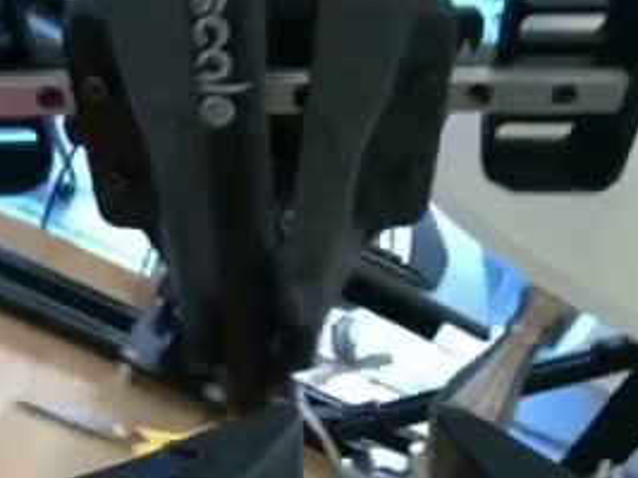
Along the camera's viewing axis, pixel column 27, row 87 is 19.0 centimeters out.
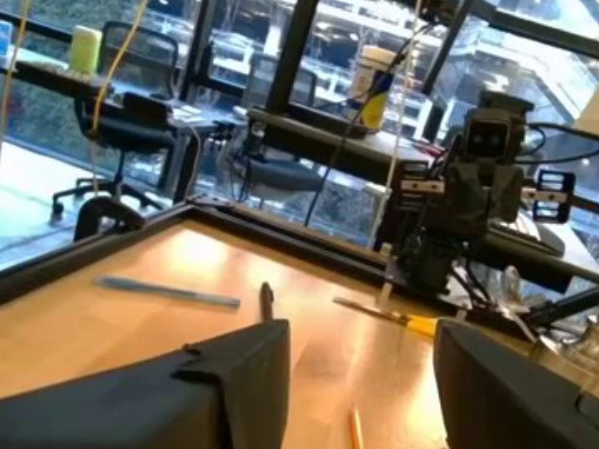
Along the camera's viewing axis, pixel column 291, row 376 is 47.6 centimeters out.
